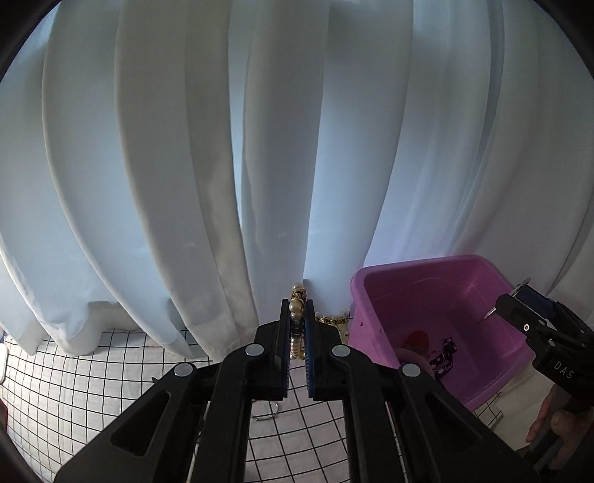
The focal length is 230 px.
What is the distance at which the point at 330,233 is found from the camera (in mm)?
344

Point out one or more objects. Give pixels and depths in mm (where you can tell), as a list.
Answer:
- black-grid white cloth [74,372]
- pink bin [420,262]: 349 mm
- small metal ring [266,417]

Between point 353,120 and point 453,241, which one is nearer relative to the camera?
point 353,120

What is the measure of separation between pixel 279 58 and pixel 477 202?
38.9cm

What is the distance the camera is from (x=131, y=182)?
15.5 centimetres

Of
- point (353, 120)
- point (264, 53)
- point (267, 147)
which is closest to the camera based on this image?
point (264, 53)

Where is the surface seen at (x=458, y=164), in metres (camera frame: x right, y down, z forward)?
(0.237, -0.123, 0.258)

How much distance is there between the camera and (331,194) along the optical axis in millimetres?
313

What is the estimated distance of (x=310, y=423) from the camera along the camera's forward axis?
290 mm

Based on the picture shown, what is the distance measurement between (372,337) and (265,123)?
0.245 metres

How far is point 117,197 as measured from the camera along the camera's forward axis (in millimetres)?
203

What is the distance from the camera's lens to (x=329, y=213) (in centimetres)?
33.0

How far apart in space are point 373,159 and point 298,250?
0.142 metres

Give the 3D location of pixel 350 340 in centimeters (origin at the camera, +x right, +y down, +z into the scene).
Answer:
(9.3, 16.2, 37.1)

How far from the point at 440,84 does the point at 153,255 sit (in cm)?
42.9

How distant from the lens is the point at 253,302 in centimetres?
27.7

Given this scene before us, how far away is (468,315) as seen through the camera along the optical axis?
0.407 metres

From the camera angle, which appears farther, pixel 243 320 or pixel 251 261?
pixel 243 320
